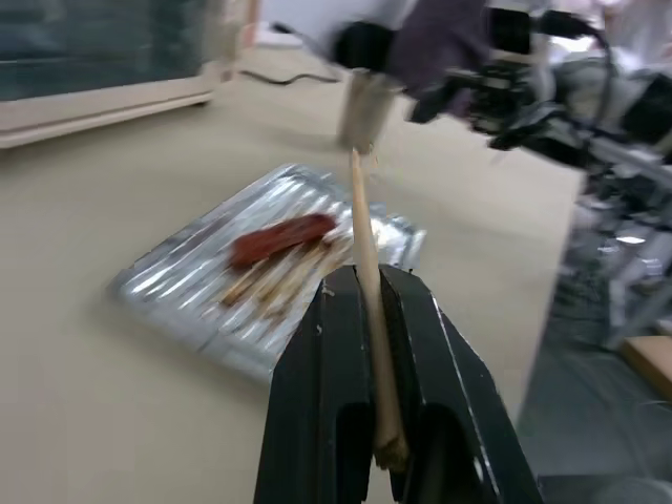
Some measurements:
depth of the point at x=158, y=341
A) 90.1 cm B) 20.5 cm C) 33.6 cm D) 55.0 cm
B)
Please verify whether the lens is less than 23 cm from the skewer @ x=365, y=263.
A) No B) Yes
B)
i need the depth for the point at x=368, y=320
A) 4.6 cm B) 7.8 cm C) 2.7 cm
B)
